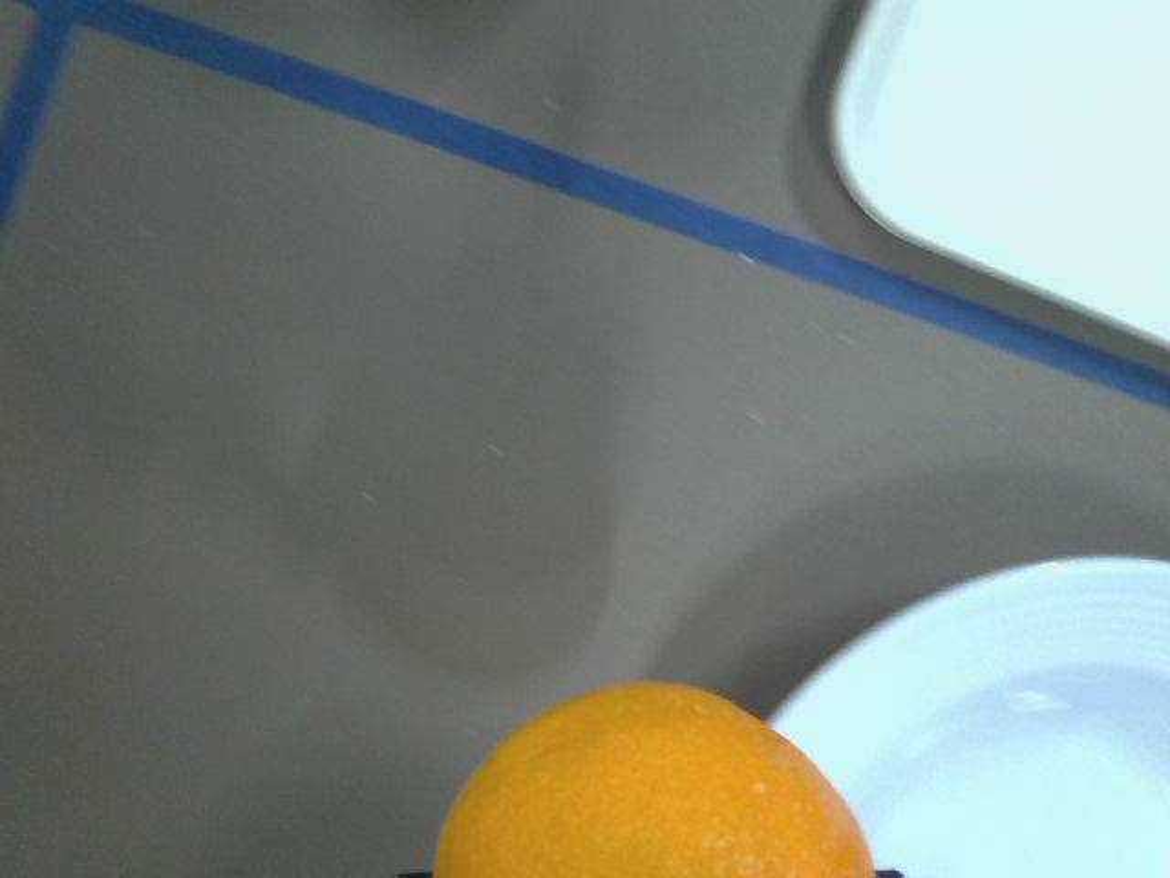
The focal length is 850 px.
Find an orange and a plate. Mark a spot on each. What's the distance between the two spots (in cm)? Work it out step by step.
Orange: pixel (635, 778), depth ≈ 12.5 cm
Plate: pixel (989, 730), depth ≈ 23.1 cm
Gap across the image ≈ 10.7 cm
Depth gap = 23.1 − 12.5 = 10.6 cm
Distance = √(gap across the image² + depth gap²) = √(10.7² + 10.6²) = 15.1 cm
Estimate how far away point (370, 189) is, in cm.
22.5
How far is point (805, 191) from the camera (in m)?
0.237
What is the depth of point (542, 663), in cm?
23.5
